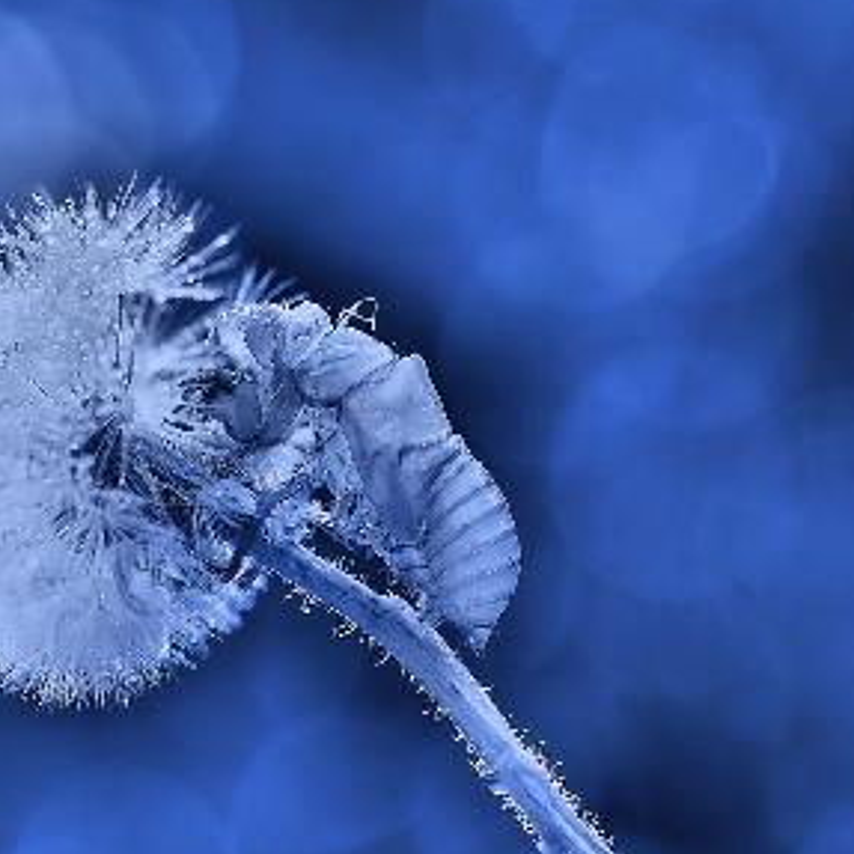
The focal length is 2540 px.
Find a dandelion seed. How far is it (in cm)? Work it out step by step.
Position in the image: (63, 450)
Edge pixels: (46, 700), (87, 194)
Span in the image = sqrt((87 - 46)^2 + (700 - 194)^2) = 508 px
Real span: about 2.6 cm
Depth = focal length * real span / span in the image = 2540 * 2.6 / 508 = 13.0 cm
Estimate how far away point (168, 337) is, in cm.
13.5
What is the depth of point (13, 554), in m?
0.13
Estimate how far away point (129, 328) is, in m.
0.13
